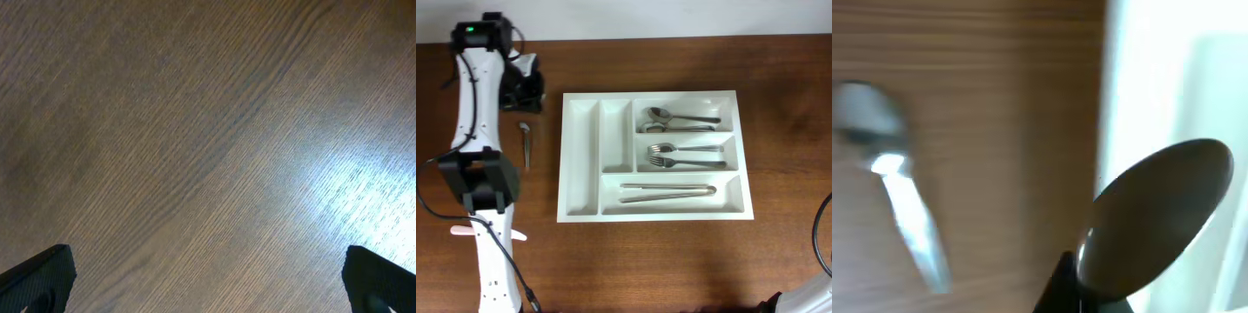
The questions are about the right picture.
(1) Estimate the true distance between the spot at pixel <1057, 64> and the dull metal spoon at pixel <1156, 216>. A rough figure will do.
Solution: Roughly 12 cm.
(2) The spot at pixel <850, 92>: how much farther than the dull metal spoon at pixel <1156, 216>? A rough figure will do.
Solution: Just about 9 cm.
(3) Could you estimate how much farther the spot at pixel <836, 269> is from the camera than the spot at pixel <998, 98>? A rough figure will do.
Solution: 3 cm, approximately.
